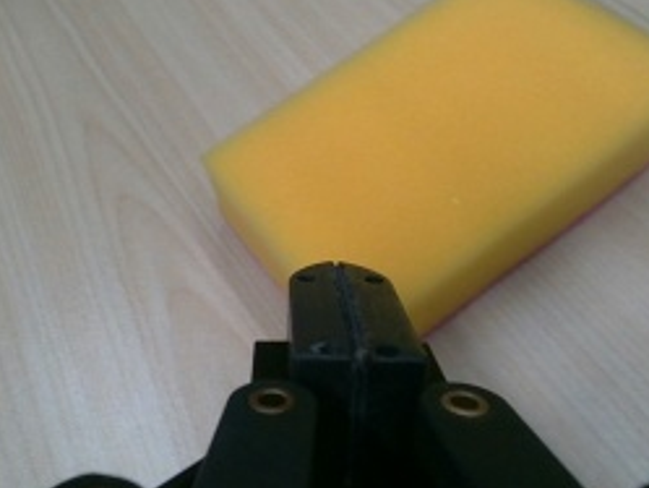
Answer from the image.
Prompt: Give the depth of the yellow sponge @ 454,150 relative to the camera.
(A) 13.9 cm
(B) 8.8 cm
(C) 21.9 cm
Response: A

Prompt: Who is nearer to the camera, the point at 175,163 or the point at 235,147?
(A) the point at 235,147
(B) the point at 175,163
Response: A

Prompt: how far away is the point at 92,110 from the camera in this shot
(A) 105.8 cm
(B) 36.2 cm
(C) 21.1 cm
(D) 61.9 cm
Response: C

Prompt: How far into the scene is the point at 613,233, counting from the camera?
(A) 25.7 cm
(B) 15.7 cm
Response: B

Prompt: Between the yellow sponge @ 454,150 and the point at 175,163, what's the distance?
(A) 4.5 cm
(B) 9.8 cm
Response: B

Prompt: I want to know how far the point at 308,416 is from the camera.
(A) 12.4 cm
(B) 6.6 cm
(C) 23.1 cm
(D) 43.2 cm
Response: B

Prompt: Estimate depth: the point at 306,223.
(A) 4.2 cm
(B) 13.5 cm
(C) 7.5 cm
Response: B

